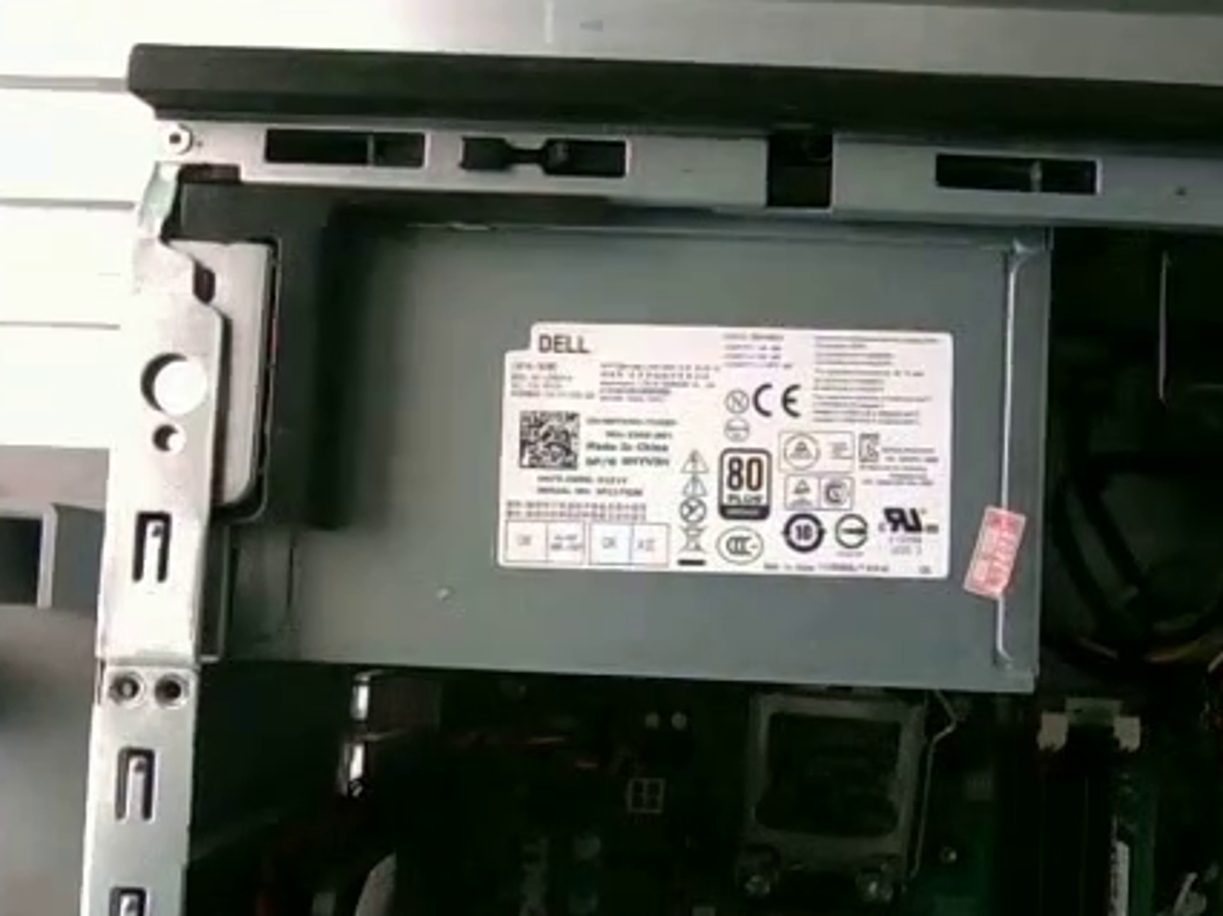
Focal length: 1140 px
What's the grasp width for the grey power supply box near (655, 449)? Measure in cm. 7.8 cm.
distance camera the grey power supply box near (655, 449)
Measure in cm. 19.6 cm.
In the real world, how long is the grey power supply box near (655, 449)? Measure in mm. 121 mm.
